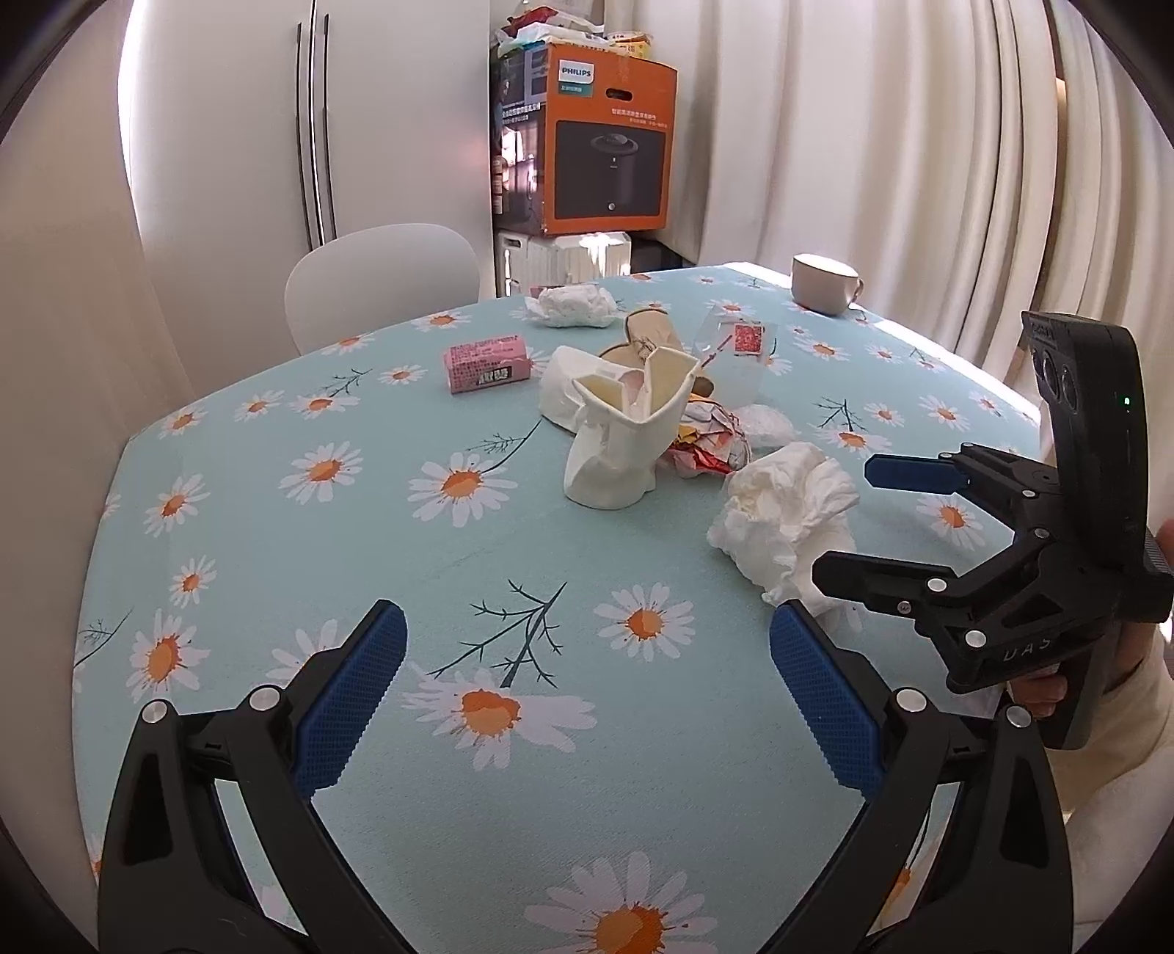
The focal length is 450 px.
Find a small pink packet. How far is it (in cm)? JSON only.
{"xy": [475, 365], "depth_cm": 32.0}
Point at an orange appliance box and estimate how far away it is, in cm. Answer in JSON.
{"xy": [580, 117], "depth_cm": 84.5}
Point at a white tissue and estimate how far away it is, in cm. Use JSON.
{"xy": [780, 518], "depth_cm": 17.5}
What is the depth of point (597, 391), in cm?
18.8
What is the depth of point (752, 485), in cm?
19.1
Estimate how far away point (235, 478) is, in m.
0.248
